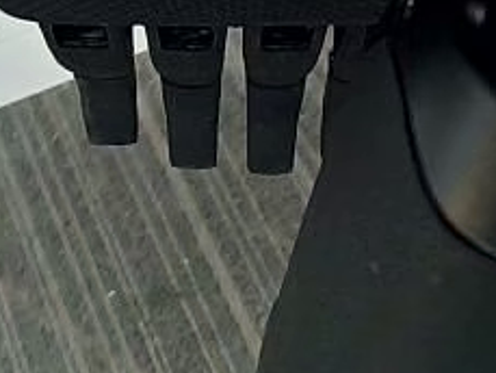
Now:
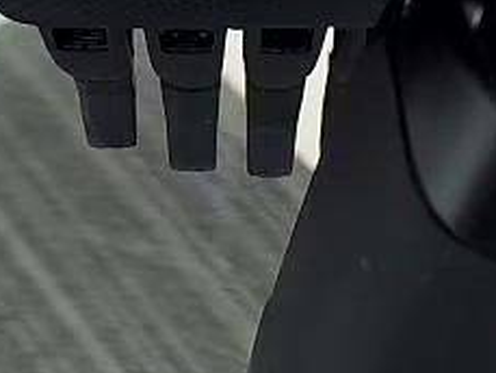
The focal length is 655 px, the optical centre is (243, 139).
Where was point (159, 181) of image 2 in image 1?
hidden
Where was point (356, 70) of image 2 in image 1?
on the gripper
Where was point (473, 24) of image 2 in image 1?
on the gripper
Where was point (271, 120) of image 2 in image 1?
on the gripper
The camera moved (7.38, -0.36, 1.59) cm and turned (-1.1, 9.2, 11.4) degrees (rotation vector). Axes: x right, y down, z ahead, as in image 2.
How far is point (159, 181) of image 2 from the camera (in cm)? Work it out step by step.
In image 1: hidden, so can't triangulate
Depth by eye ≈ 63.7 cm
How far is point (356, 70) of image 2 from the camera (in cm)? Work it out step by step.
In image 1: it moves with the camera, so can't triangulate
Depth by eye ≈ 7.7 cm
